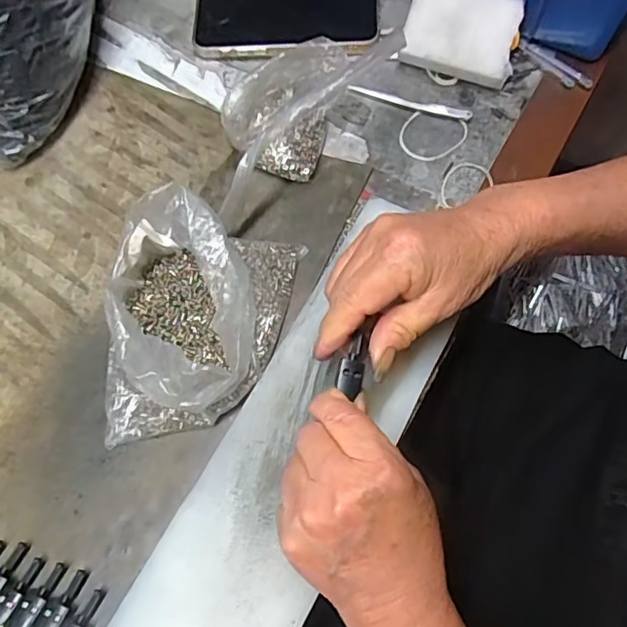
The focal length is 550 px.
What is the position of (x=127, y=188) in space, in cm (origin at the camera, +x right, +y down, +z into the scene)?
(-13.4, -8.8, 41.3)

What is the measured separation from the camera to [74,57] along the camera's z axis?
0.411 metres

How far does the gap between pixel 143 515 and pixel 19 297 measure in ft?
0.571

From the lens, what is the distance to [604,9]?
1.300 feet

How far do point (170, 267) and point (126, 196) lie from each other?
3.14 inches

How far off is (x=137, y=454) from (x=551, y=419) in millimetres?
267

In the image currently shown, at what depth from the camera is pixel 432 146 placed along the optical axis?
16.55 inches

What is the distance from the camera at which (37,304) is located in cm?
37.9

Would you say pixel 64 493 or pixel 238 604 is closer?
pixel 238 604

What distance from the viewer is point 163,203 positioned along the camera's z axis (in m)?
0.350

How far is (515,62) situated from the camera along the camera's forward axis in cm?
44.6

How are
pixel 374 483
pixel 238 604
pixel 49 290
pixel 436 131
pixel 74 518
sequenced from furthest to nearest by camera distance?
pixel 436 131 > pixel 49 290 > pixel 74 518 > pixel 238 604 > pixel 374 483

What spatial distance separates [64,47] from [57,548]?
329 millimetres

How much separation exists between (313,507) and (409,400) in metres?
0.126

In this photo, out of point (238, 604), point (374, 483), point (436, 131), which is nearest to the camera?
point (374, 483)

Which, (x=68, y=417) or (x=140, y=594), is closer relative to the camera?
(x=140, y=594)

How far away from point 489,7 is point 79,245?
341 mm

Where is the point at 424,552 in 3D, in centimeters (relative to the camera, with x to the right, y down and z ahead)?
(5.2, 11.1, 24.2)

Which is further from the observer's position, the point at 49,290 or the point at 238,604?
the point at 49,290

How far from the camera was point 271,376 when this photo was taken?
1.127ft

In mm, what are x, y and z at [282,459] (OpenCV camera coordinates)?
(-18, 89, 323)

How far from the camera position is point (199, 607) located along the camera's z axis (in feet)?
0.942

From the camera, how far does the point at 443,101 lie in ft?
1.429
